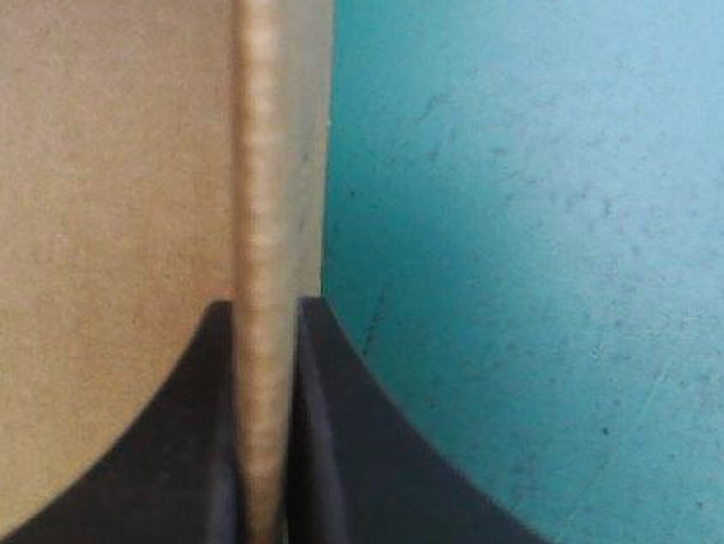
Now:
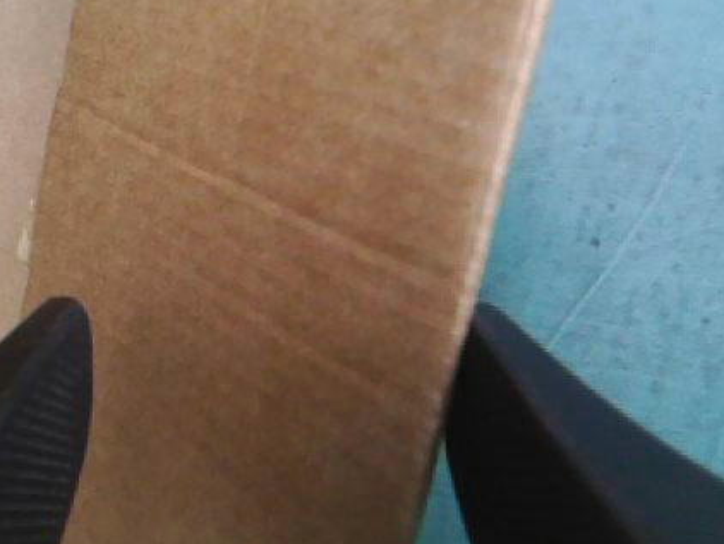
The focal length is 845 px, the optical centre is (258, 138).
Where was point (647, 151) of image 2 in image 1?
[642, 360]
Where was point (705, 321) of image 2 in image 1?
[699, 505]
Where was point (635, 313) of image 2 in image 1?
[640, 493]
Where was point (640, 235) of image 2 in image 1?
[641, 428]
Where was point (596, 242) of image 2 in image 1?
[606, 431]
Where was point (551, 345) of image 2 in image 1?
[572, 516]
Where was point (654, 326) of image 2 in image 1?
[657, 507]
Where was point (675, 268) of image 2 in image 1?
[671, 457]
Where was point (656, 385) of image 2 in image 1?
out of view
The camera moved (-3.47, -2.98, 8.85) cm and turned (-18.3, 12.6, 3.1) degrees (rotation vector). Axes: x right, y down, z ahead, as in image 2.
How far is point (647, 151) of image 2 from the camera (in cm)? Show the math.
In image 1: (642, 360)
Lens distortion: small
With the camera's turn undone = (642, 360) rotated by (18.3, -12.6, -3.1) degrees = (430, 64)
Disparity in x = 430 - 647 = -217 px
Pixels from centre = 430 - 258 = 172 px
Depth = (focal length × move right - pixels from centre × move ahead) / disparity = (845 × (-3.47) - 172 × 8.85) / (-217) = (-2932.15 - 1522.2) / (-217) = -4454.35 / (-217) = 20.5 cm
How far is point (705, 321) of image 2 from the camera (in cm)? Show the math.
In image 1: (699, 505)
Lens distortion: small
With the camera's turn undone = (699, 505) rotated by (18.3, -12.6, -3.1) degrees = (470, 182)
Disparity in x = 470 - 705 = -235 px
Pixels from centre = 470 - 258 = 212 px
Depth = (focal length × move right - pixels from centre × move ahead) / disparity = (845 × (-3.47) - 212 × 8.85) / (-235) = (-2932.15 - 1876.2) / (-235) = -4808.35 / (-235) = 20.5 cm
